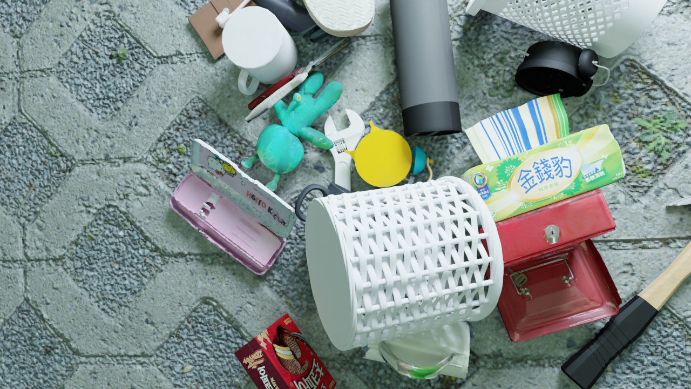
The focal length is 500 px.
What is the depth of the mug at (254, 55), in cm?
75.6
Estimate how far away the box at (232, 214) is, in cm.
77.4
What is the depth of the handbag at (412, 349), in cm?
66.6
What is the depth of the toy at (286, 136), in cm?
75.3
